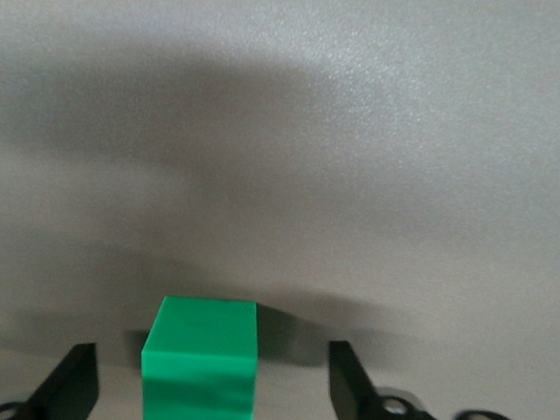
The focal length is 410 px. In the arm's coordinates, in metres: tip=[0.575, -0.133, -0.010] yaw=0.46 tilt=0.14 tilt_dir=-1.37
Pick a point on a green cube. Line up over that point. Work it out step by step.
Green cube: at (201, 348)
Spot straight below the gripper: (213, 350)
Offset right in the image ≈ -0.001 m
Offset up in the image ≈ 0.024 m
Image right, in the arm's axes = (cos(yaw), sin(yaw)) = (cos(0.46), sin(0.46)) = (0.896, 0.444)
Image up, in the arm's axes = (-sin(yaw), cos(yaw)) = (-0.444, 0.896)
Move = offset right * image right + offset up * image up = -0.001 * (0.896, 0.444) + 0.024 * (-0.444, 0.896) = (-0.012, 0.021) m
Target = tip + move = (0.575, -0.133) + (-0.012, 0.021) = (0.563, -0.112) m
Length of the move = sqrt((-0.012)^2 + 0.021^2) = 0.024 m
Already lined up (within 0.02 m)? 0.024 >= 0.02, so no
